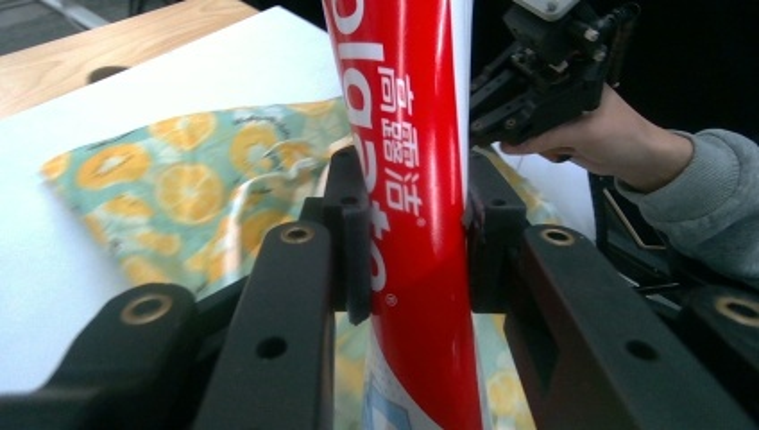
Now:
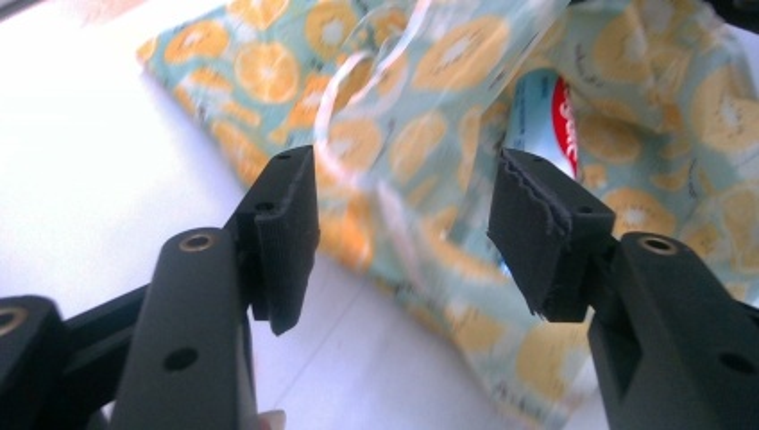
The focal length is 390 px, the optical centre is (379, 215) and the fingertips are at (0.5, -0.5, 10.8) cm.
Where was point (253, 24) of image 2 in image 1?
[177, 146]
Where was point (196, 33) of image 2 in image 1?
[116, 156]
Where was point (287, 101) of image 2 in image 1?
[209, 221]
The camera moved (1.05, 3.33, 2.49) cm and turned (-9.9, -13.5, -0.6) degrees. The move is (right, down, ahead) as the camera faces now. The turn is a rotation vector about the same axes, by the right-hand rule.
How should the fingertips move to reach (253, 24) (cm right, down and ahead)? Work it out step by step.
In image 1: (177, 146)
Lens distortion: small
Corrected for the turn = (177, 146) rotated by (9.9, 13.5, 0.6) degrees = (278, 81)
Parallax in y = 81 - 24 = 57 px
Pixels from centre = 81 - 215 = -134 px
Depth = (focal length * move down - pixels from centre * move ahead) / parallax = (390 * 3.33 - (-134) * 2.49) / 57 = (1298.7 - (-333.66)) / 57 = 1632.36 / 57 = 28.6 cm
Right of the camera ~ -9.4 cm
Down from the camera ~ -14.1 cm
From the fingertips = (right, down, depth) - fingertips = (-9.4, -14.1, 28.6) - (0.5, -0.5, 10.8) = (-9.9, -13.6, 17.8) cm
Between the fingers? no
